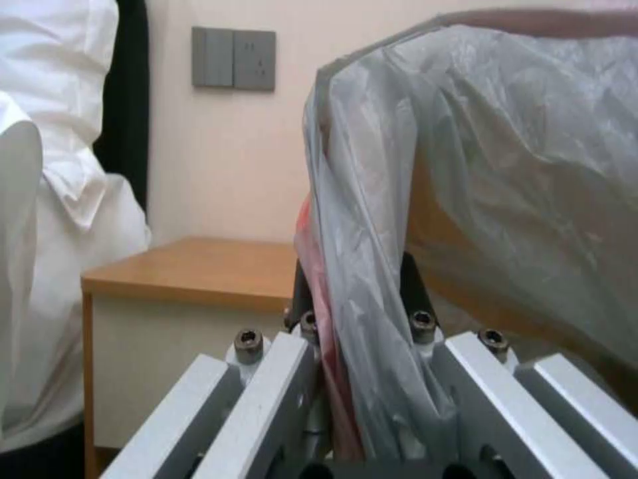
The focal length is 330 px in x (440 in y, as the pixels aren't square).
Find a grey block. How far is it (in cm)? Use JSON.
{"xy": [256, 47], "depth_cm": 65.8}
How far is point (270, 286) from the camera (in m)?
0.380
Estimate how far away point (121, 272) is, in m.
0.389
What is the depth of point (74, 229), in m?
0.465
